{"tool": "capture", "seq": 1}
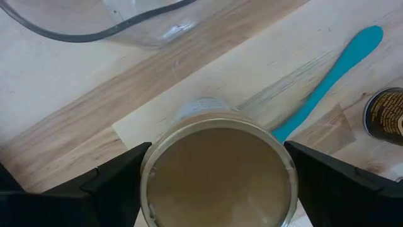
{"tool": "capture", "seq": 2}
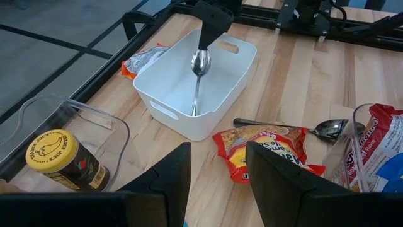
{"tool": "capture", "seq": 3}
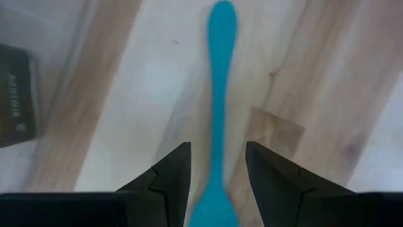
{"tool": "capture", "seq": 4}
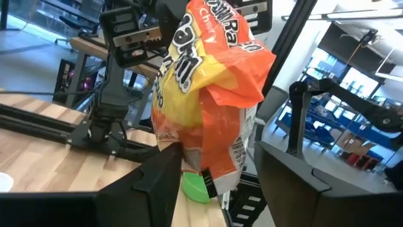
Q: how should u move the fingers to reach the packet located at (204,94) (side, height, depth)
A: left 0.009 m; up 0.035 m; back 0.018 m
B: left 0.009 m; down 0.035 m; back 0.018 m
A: A
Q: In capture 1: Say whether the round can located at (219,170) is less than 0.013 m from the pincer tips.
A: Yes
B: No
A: B
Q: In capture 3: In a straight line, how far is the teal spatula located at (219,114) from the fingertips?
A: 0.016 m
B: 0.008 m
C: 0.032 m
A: C
